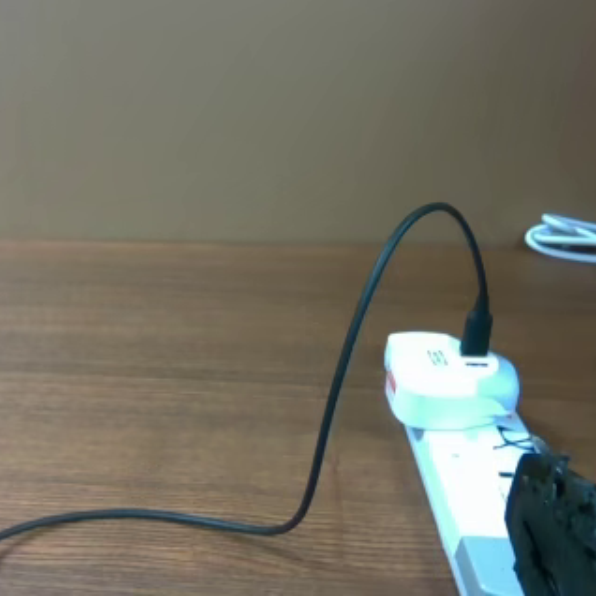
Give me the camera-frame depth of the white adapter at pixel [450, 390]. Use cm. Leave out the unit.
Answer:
33.7
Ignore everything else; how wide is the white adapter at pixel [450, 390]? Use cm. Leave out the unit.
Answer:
7.1
